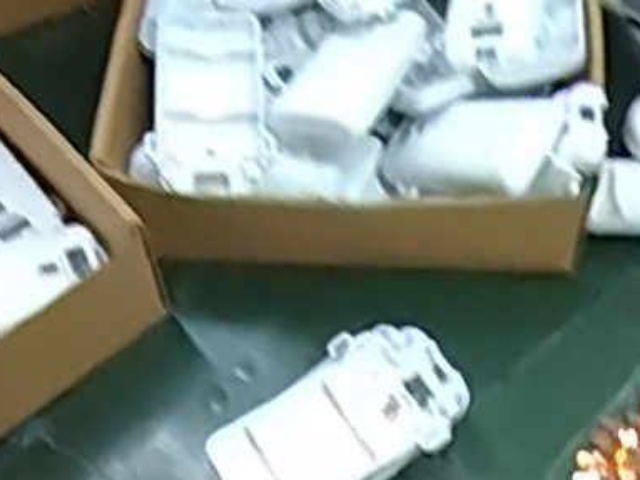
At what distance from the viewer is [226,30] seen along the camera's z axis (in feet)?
1.61

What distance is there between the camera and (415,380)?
0.44 metres

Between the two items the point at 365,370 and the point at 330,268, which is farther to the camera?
the point at 330,268

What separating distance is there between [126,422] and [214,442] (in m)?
0.07

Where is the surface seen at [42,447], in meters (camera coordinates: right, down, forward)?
(-0.113, 0.084, 0.462)

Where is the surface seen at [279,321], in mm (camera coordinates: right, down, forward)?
(-18, 36, 491)

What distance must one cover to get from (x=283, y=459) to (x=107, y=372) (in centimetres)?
10.6

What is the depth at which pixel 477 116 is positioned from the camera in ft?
1.54

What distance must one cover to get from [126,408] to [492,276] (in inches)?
6.59

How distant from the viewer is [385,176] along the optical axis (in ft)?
1.61

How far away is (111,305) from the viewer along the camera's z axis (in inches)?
17.90

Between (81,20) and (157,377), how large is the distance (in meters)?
0.22

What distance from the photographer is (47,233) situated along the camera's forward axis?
0.48 metres

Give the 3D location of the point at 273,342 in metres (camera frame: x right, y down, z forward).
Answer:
(-0.020, 0.044, 0.487)

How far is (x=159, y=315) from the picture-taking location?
487 mm

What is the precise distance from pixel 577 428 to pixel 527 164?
0.11 meters

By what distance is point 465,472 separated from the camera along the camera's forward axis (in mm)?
440

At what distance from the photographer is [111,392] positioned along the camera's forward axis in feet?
1.57

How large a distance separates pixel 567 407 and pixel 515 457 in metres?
0.03

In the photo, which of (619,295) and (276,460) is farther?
(619,295)
